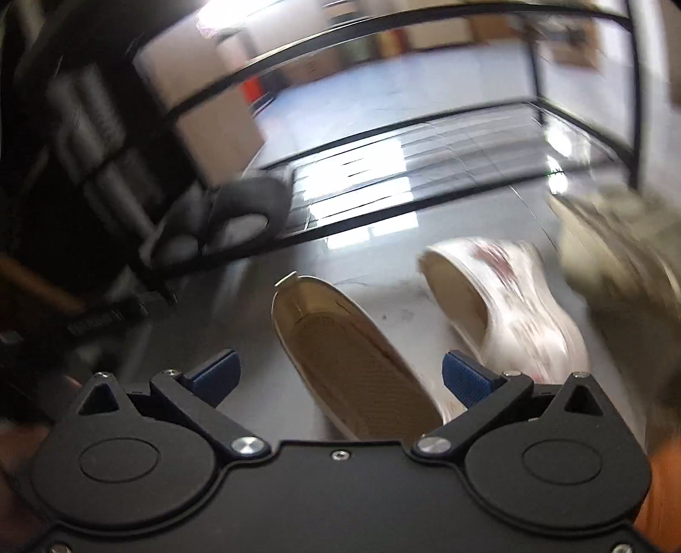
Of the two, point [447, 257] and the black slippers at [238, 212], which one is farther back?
The black slippers at [238, 212]
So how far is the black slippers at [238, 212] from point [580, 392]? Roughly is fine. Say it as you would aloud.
Forty-two centimetres
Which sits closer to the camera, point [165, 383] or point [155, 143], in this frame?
Point [165, 383]
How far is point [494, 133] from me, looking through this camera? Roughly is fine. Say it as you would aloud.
Fifty-seven centimetres
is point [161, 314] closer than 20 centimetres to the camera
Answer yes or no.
No
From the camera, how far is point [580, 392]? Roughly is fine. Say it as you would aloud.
Seven centimetres
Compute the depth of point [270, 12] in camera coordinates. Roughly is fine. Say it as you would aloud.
One hundred ninety-seven centimetres
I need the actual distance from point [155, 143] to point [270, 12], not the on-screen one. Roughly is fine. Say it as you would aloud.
Two hundred forty-six centimetres
